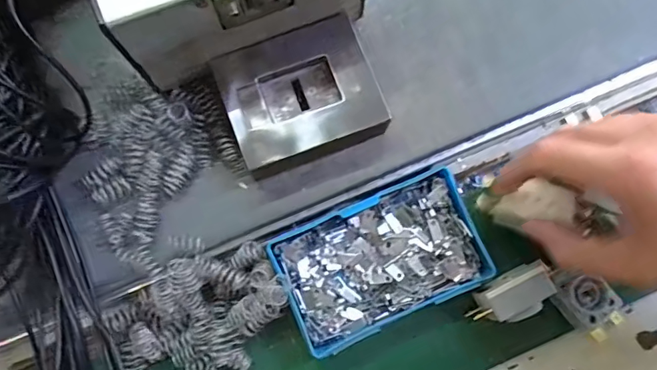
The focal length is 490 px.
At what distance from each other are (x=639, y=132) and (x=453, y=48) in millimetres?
116

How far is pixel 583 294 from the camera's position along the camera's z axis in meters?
0.282

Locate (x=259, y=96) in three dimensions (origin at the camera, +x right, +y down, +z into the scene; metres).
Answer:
(-0.038, -0.048, 0.264)

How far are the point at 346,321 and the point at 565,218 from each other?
13.5cm

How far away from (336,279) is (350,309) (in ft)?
0.064

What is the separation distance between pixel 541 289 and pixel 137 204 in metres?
0.231

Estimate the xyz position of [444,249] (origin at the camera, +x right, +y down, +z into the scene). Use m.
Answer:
(0.068, 0.038, 0.288)

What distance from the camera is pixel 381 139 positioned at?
283mm

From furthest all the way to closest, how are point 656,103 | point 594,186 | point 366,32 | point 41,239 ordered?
point 656,103
point 366,32
point 41,239
point 594,186

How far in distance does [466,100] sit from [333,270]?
12.8 centimetres

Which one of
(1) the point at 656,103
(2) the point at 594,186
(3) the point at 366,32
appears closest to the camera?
(2) the point at 594,186

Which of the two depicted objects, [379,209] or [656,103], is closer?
[379,209]

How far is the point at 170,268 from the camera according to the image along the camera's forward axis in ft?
0.856

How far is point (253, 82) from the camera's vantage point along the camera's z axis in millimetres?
264

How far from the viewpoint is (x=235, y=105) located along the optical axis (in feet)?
0.858

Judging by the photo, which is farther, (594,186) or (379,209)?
(379,209)

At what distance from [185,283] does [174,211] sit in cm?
4.0

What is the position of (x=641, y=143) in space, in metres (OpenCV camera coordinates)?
(0.135, -0.018, 0.212)

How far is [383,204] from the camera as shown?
29.6 cm

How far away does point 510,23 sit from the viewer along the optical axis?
11.63 inches

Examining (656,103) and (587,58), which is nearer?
(587,58)

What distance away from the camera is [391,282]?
0.947 ft

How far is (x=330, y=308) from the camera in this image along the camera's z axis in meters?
0.286
